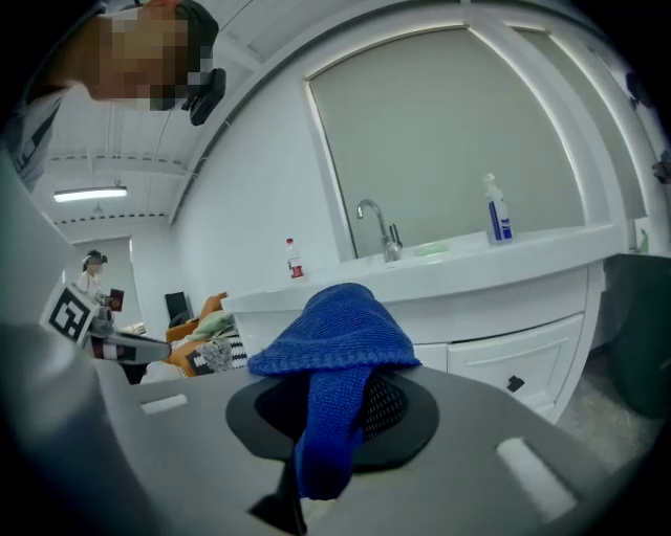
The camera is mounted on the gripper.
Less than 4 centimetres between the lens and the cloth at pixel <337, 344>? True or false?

False

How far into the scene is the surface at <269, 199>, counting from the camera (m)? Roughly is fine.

Roughly 1.03 metres from the viewpoint.

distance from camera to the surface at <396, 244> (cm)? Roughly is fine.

The surface at <396, 244> sits about 59 centimetres away.

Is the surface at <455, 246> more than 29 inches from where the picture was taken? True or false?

False

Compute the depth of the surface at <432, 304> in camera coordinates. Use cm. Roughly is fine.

23 centimetres.

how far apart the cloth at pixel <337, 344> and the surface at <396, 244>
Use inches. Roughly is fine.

roughly 23 inches

